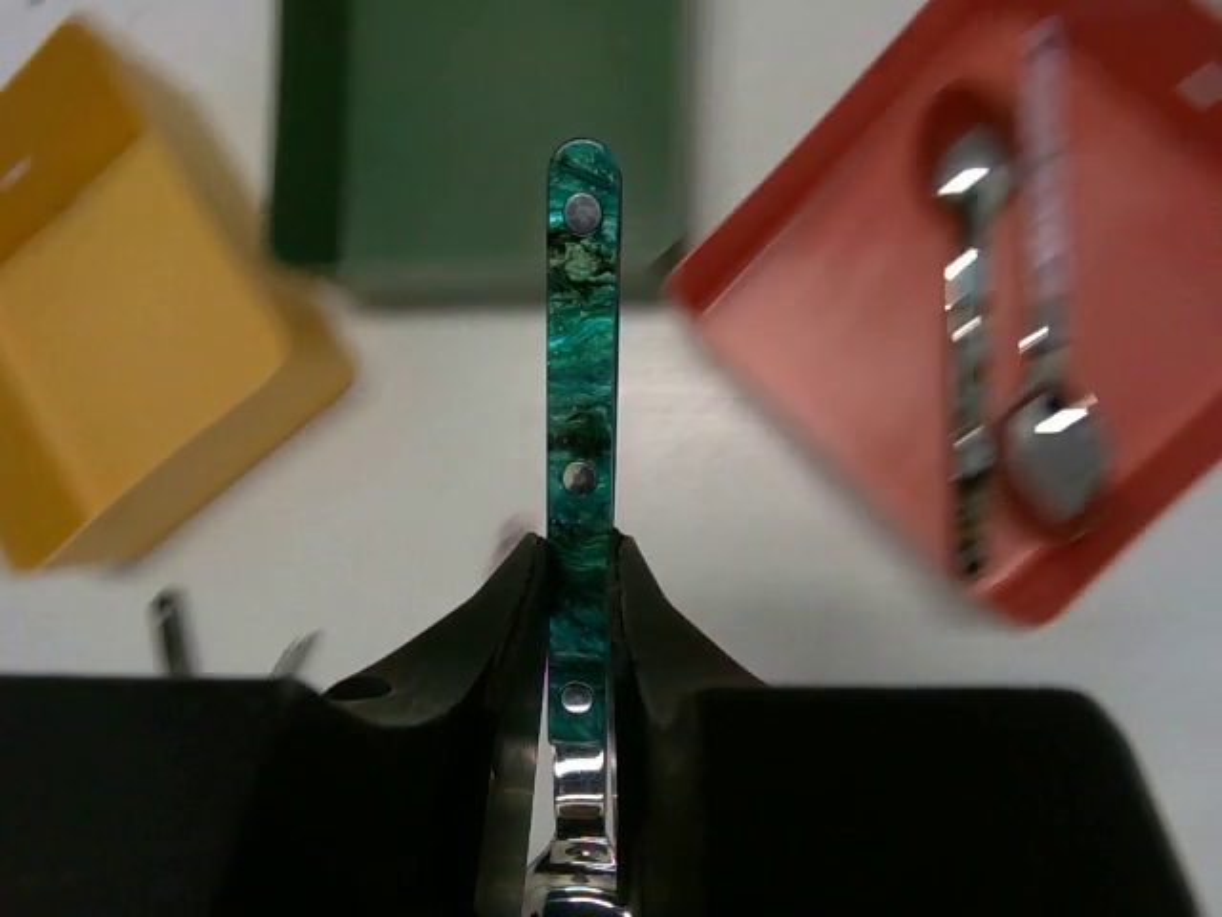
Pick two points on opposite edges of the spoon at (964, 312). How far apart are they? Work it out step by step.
Real size ≈ 15.5 cm
Edges: (954, 496), (975, 126)
Size in the image = √((975 − 954)² + (496 − 126)²) = 371 px
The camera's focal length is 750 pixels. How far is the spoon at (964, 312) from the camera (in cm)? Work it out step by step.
Distance = focal length × real size / size in the image = 750 × 15.5 / 371 = 31.3 cm
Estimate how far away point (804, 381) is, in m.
0.33
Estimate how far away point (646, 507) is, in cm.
34.2
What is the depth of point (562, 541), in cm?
12.7
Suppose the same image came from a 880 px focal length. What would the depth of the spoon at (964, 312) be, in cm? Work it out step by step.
Distance = focal length × real size / size in the image = 880 × 15.5 / 371 = 36.8 cm
